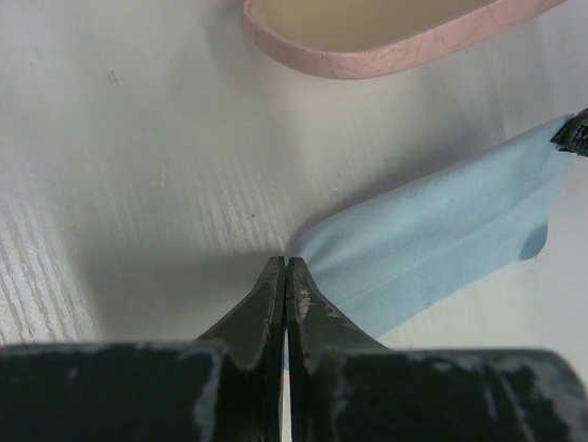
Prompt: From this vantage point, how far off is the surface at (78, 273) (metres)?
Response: 0.126

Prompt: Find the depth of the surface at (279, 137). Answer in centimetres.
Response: 15.1

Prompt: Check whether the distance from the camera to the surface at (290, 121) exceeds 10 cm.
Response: yep

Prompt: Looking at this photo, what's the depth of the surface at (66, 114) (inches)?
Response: 4.8

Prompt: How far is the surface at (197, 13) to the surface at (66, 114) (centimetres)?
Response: 5.4

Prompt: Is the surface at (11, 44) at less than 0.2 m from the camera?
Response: yep

